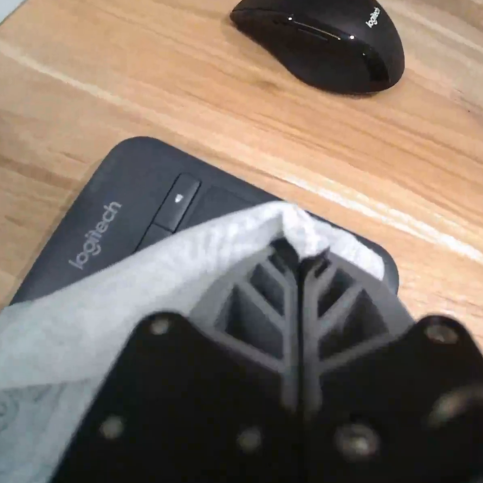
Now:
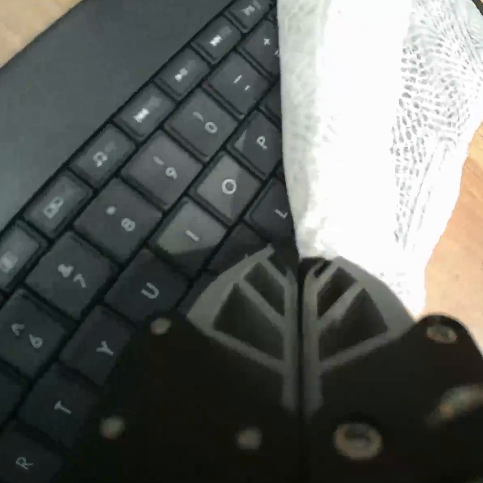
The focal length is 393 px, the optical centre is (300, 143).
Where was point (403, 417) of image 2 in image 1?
on the gripper
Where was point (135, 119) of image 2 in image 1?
out of view
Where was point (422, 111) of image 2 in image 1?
hidden
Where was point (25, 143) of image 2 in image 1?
out of view
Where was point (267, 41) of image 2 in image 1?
hidden
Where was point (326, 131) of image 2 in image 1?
out of view
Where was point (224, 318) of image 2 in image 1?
on the gripper
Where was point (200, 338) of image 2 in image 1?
on the gripper
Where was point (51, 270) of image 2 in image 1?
out of view
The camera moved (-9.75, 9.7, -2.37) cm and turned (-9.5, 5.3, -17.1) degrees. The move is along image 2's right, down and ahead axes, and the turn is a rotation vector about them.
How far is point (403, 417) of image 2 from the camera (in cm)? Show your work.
Same point in image 1: it moves with the camera, so can't triangulate
Depth by eye ≈ 5.5 cm
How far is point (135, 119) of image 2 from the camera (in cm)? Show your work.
Same point in image 1: out of view, so can't triangulate
Depth by eye ≈ 10.7 cm
